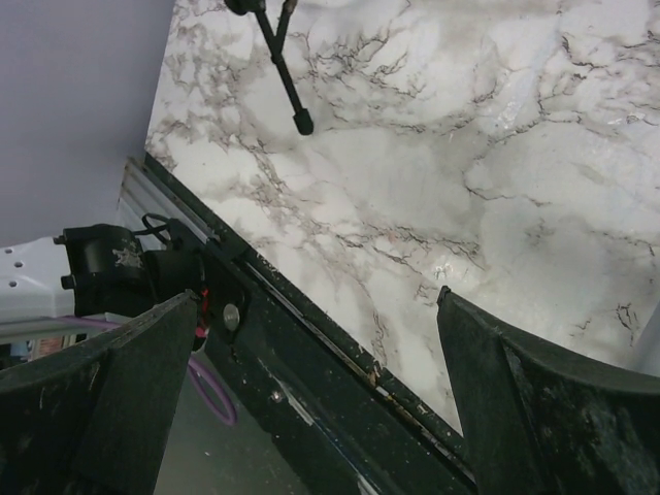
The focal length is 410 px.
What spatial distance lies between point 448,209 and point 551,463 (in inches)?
8.54

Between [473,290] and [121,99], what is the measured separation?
0.591 m

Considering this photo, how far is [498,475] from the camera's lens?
0.320ft

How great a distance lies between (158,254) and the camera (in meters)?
0.443

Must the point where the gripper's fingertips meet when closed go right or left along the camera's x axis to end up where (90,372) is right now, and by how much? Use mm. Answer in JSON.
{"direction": "left", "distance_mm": 45}

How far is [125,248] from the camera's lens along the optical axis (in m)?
0.399

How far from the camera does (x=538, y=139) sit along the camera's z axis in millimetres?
237

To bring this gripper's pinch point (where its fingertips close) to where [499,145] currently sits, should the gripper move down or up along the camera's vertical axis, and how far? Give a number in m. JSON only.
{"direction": "up", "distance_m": 0.085}

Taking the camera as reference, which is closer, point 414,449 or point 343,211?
point 414,449

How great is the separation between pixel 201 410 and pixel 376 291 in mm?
312

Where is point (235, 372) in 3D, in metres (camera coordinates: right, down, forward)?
(-0.107, 0.136, 0.445)

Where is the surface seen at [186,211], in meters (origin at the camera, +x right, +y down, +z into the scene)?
(-0.193, -0.050, 0.532)

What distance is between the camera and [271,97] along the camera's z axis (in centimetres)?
40.6

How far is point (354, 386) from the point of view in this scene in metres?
0.335

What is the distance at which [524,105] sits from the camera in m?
0.243

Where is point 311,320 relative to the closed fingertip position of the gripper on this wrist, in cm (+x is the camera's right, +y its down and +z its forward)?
(-1.3, 4.5, 22.4)

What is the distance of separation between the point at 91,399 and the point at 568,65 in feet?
0.883

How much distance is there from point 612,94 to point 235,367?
40.6 centimetres

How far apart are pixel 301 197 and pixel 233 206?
11.2 centimetres

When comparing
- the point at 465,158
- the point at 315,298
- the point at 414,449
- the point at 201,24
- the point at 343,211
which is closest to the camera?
the point at 465,158

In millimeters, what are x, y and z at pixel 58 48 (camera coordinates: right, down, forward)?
(-361, -264, 526)

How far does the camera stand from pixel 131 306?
405 mm

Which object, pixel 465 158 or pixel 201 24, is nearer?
pixel 465 158

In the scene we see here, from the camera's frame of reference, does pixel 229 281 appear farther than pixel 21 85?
No

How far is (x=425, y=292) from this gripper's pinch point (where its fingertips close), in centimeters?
15.8

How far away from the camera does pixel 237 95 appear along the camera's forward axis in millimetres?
447

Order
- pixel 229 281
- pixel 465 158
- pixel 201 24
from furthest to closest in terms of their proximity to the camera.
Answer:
1. pixel 201 24
2. pixel 229 281
3. pixel 465 158
